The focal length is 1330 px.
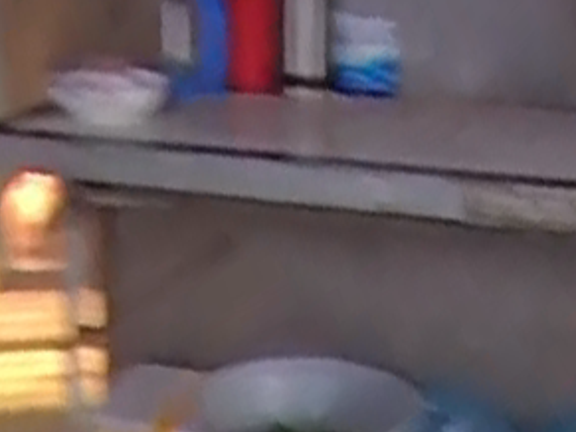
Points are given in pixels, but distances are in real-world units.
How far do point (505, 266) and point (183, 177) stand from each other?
55.3 cm

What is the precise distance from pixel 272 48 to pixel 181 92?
0.142 metres

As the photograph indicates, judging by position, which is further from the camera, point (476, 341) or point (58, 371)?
point (58, 371)

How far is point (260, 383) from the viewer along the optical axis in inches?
79.04

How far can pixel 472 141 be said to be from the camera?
1.763 m

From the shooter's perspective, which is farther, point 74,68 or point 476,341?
point 476,341

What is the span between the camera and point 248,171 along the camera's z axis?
172.4 cm

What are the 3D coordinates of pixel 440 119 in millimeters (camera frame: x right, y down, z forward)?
(204, -129, 1773)

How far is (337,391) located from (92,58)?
0.614m

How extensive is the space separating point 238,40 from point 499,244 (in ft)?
1.693

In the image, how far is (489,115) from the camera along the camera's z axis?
5.835ft

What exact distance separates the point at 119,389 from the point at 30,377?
61.0cm

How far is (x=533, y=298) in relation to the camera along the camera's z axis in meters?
2.020

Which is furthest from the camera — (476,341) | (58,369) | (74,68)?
(58,369)

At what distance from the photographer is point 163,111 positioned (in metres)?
1.836

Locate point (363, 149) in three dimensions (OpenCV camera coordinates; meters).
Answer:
(0.099, -0.088, 1.747)

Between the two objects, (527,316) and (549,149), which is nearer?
(549,149)

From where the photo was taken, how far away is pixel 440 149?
1760mm

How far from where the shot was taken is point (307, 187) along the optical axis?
1.745 m

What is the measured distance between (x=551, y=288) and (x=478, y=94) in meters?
0.400

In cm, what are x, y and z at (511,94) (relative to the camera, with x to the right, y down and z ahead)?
(30.4, -16.6, 179.5)

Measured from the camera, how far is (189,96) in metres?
1.851

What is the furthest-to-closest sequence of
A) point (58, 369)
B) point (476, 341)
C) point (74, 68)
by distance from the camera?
1. point (58, 369)
2. point (476, 341)
3. point (74, 68)
